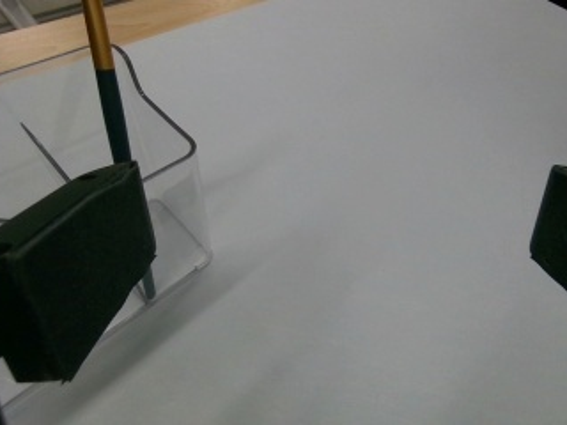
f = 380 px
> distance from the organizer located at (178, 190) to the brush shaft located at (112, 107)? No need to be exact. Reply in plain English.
Around 5 centimetres, point to point.
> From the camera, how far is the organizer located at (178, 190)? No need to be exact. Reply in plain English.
I'd say 16 centimetres.
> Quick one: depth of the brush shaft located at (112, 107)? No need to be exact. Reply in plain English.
It's about 16 centimetres away.
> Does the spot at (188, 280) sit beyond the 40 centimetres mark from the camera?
Nope
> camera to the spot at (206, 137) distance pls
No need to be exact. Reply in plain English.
It's about 28 centimetres away.
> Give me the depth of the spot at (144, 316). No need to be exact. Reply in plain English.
20 centimetres from the camera.
